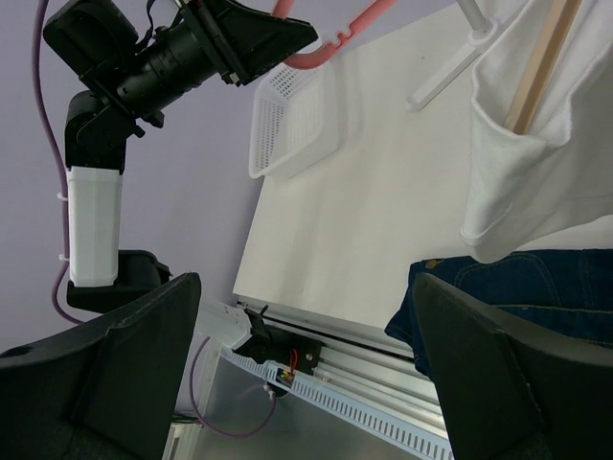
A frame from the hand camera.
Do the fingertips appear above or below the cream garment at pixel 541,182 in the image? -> below
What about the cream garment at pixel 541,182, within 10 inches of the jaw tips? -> yes
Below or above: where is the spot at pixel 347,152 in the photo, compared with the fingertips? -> above
